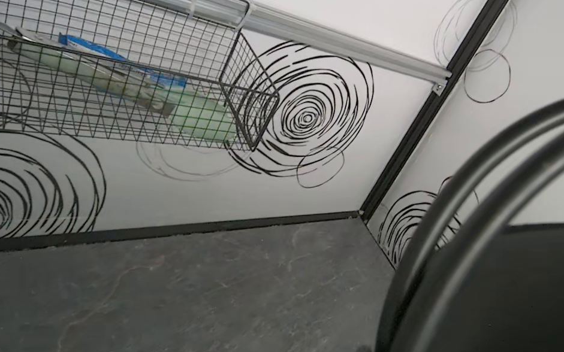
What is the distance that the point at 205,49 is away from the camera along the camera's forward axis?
2.000 ft

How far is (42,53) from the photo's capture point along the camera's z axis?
39.2cm

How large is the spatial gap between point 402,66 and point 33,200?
0.654 m

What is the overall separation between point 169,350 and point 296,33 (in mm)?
476

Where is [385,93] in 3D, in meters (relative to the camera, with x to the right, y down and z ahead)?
(0.228, -0.170, 0.854)

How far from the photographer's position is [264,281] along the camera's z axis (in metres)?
0.805

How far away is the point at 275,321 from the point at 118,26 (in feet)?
1.623

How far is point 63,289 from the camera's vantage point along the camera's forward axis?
0.684m

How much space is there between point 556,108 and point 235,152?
75.6 cm

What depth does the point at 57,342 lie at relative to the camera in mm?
631

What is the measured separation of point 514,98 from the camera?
74.7 cm

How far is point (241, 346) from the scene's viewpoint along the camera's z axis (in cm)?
69.8

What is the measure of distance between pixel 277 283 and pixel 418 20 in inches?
21.86

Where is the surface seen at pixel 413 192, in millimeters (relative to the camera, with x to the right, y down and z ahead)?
(337, 41, 989)

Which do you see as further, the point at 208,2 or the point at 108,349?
the point at 108,349

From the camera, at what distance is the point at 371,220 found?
1.106 meters

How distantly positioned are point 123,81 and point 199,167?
0.375 m

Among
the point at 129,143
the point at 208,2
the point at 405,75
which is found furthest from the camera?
the point at 405,75

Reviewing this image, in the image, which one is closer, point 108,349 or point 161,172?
point 108,349

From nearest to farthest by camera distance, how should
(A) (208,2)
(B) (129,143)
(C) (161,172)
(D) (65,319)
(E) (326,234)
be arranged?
(A) (208,2) < (D) (65,319) < (B) (129,143) < (C) (161,172) < (E) (326,234)

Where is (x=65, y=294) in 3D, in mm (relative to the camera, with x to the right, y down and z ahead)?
(-284, 149, 678)

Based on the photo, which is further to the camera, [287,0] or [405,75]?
[405,75]

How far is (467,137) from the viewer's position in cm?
84.9
